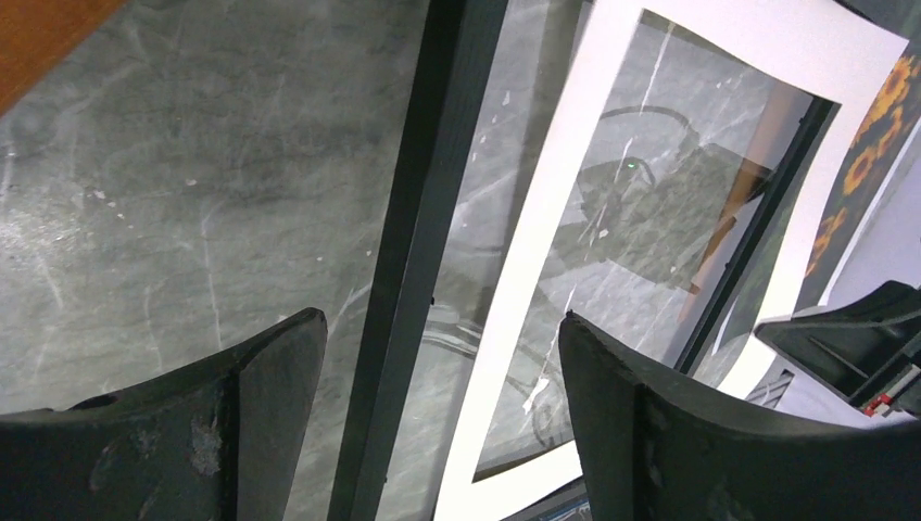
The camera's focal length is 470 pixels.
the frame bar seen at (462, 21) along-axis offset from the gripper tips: 0.098 m.
